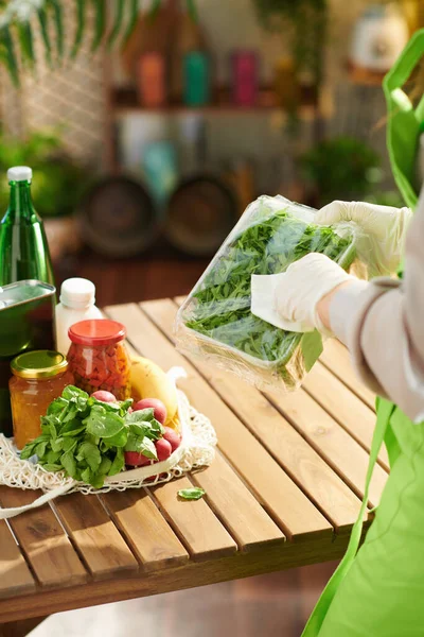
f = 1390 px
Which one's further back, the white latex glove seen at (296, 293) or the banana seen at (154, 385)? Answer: the banana
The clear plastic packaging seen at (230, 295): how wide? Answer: 15.2 centimeters
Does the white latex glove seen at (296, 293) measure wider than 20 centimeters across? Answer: no
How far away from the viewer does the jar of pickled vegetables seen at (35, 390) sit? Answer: 164.3 centimeters
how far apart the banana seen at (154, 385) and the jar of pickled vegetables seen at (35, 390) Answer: 16.2 centimeters
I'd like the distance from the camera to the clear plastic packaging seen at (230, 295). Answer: 160.6 centimeters
